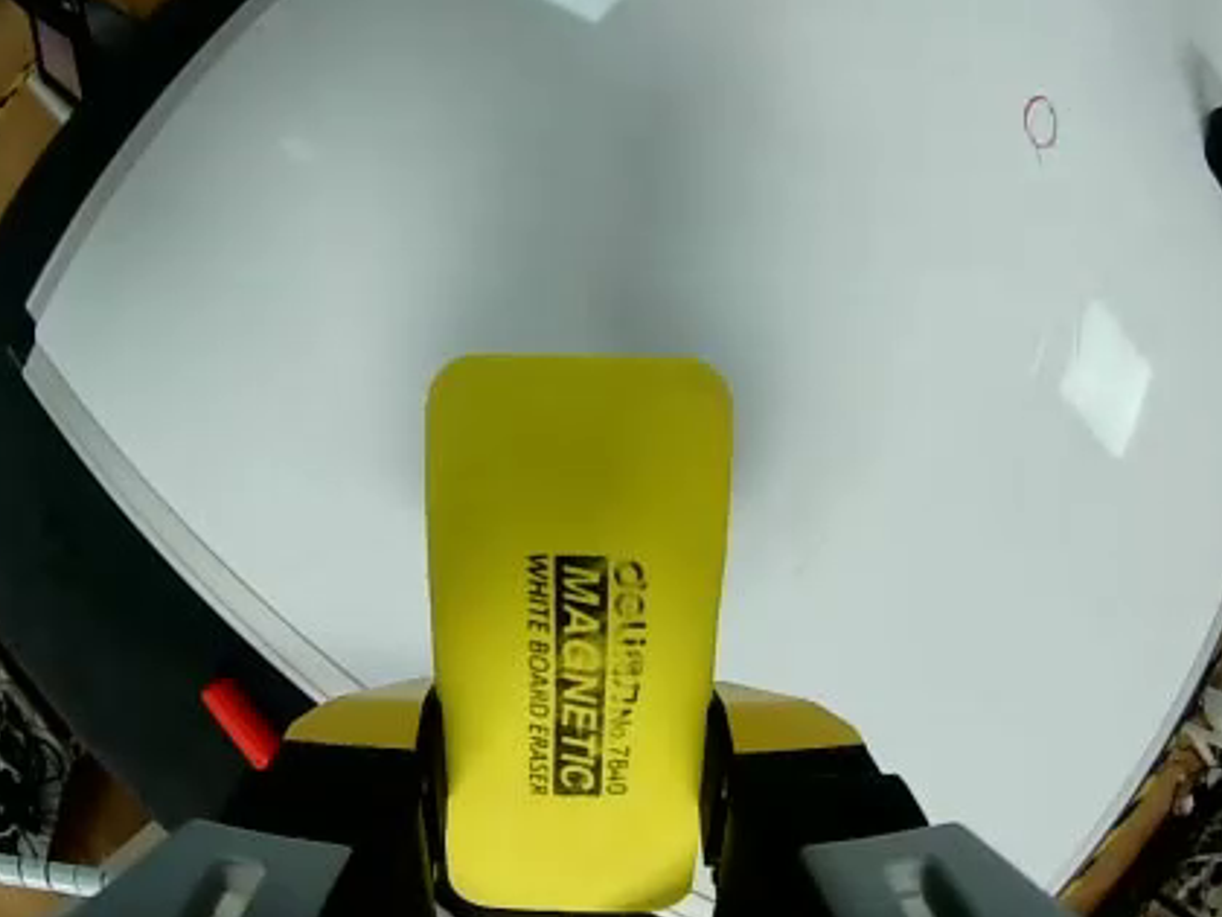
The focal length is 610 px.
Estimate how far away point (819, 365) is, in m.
0.188
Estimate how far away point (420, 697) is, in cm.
10.0
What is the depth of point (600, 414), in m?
0.098
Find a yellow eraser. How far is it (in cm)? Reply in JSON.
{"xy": [580, 470], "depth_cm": 9.8}
